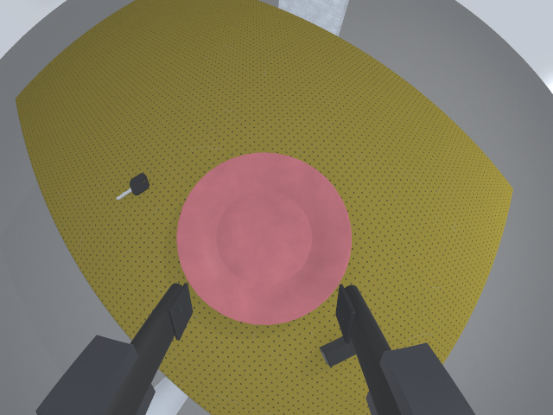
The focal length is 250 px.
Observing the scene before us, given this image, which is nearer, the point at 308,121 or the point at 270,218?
the point at 270,218

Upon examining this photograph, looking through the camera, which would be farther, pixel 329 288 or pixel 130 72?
pixel 130 72

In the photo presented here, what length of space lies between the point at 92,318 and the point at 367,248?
1118 millimetres

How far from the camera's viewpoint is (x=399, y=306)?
0.273 metres

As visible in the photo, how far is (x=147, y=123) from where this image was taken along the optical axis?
1.079ft

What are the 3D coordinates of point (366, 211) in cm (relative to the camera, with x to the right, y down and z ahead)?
(11.8, 0.5, 30.7)

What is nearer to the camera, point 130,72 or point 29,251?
point 130,72

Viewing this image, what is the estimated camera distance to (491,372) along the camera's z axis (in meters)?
0.761

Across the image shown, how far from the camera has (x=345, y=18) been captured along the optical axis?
1.412 m

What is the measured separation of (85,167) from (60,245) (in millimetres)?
954

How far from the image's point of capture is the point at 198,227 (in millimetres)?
275

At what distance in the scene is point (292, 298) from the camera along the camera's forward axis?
0.258 metres

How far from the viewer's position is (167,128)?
0.327 metres

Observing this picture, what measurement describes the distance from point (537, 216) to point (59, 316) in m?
2.949

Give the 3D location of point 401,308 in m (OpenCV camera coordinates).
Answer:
(0.162, 0.130, 0.272)

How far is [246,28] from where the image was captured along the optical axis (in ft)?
1.333

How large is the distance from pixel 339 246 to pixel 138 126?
0.337 m
